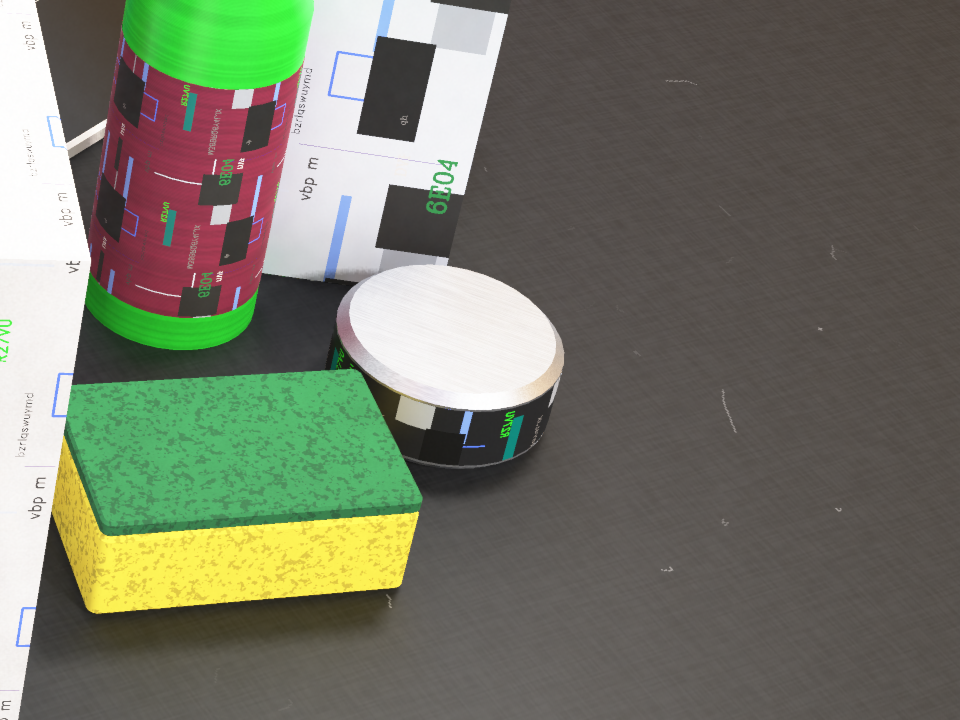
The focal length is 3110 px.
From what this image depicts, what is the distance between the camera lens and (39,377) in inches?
28.10

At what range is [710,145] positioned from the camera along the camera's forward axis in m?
1.338

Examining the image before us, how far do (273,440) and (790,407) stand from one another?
0.240m

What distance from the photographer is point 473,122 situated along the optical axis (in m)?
1.157

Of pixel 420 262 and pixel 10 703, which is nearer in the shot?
pixel 10 703

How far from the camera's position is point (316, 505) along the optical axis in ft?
3.372

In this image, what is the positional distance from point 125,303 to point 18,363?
430mm

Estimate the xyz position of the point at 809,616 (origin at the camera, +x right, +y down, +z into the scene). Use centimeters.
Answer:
(11.7, 9.1, 109.9)

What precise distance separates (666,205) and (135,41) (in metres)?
0.292

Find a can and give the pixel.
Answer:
(450, 362)

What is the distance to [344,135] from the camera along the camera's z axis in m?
1.158

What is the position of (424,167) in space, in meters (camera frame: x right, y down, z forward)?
(-0.021, -0.072, 1.169)

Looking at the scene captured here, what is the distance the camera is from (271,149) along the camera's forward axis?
43.69 inches

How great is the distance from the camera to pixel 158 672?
100.9 centimetres

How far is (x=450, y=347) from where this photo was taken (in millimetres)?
1123

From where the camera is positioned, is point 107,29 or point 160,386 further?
point 107,29

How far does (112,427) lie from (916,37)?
1.820ft

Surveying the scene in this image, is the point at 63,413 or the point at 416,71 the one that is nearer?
the point at 63,413
